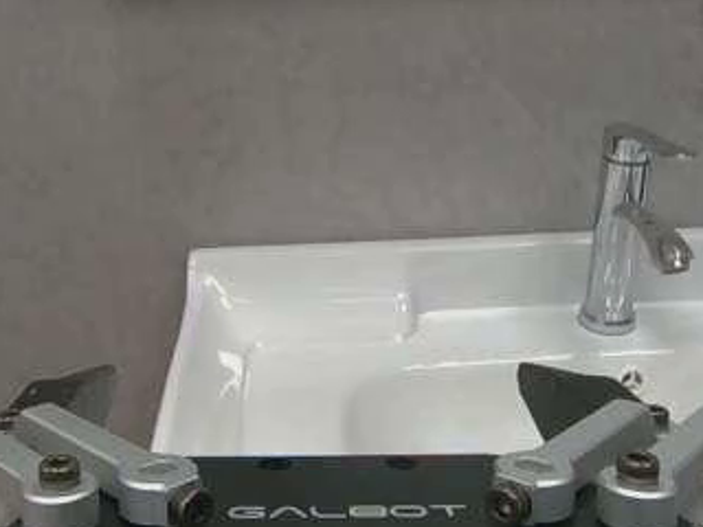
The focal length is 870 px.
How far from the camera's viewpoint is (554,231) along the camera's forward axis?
88.6 centimetres

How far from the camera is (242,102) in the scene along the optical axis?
0.806m

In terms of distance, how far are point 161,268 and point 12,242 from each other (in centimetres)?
15.1

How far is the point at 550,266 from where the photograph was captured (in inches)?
34.30

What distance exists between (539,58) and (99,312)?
500mm

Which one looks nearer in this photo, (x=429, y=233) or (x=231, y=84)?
(x=231, y=84)

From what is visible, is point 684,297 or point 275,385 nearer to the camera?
point 275,385

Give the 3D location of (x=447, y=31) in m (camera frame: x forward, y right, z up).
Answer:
(0.800, 0.088, 0.216)

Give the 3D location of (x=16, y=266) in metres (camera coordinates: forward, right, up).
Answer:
(0.847, -0.336, -0.004)

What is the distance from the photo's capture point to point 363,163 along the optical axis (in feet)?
2.756

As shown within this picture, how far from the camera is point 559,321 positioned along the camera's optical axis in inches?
33.64

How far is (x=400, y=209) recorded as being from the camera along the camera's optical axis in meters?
0.861

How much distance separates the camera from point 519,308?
0.872m

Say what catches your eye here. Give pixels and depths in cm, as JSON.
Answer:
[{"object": "white rectangular ceramic washbasin", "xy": [491, 326], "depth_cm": 84.9}]

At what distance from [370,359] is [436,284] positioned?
0.112m

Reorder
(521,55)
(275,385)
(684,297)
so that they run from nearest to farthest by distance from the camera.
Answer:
(275,385)
(521,55)
(684,297)

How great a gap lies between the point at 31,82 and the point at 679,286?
65.6 cm

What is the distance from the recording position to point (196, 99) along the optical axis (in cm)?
80.1
